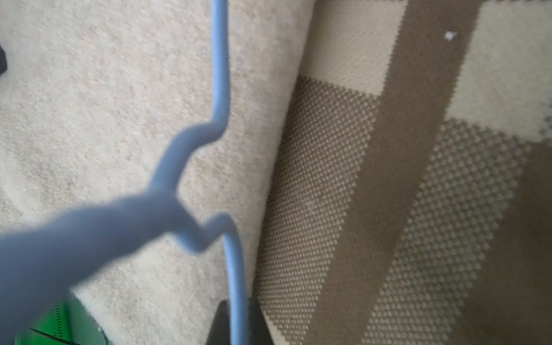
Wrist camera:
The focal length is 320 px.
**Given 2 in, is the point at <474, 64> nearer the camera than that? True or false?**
false

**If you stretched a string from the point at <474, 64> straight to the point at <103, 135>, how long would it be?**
Around 6.2 in.

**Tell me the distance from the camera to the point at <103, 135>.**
The depth is 6.0 in.

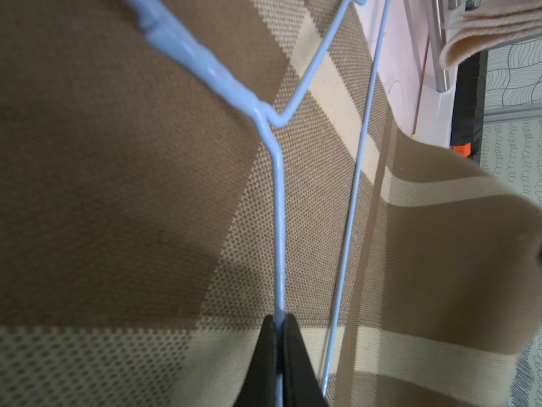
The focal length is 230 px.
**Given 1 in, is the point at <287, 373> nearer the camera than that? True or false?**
false

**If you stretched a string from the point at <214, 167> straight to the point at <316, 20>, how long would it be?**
Around 3.9 in.

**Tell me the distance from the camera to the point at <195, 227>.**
The depth is 3.2 in.

